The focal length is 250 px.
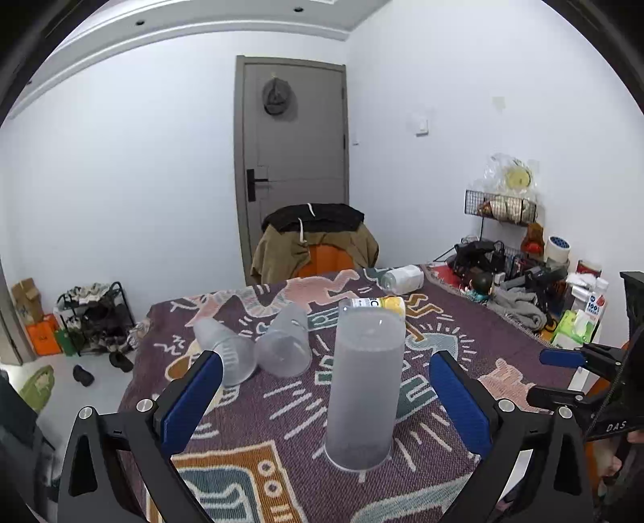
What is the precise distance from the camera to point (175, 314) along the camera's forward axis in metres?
0.51

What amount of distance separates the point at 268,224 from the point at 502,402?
1198 millimetres

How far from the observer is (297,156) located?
65.94 inches

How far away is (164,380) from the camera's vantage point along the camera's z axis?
0.33 metres

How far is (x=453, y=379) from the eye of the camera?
8.4 cm

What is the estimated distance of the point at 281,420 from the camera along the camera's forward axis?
0.29m

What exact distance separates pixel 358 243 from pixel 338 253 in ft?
0.36

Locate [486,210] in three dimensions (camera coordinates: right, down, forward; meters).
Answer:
(0.604, -0.257, 0.755)

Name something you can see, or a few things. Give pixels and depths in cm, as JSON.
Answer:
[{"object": "patterned table cloth", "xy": [306, 475], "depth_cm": 21.4}, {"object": "tall frosted plastic cup", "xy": [364, 386], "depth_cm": 17.6}]

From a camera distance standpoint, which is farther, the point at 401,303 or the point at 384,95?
the point at 384,95

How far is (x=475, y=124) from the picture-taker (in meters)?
0.77

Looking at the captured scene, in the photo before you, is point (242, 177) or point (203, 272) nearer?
point (242, 177)

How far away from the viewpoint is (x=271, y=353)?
14.14 inches

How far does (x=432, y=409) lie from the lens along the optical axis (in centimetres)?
29.2

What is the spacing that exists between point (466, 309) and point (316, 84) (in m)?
1.89

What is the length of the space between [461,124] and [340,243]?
0.85 metres

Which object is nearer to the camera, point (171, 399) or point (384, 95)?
point (171, 399)

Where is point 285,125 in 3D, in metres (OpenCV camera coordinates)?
(-0.280, -1.128, 1.547)
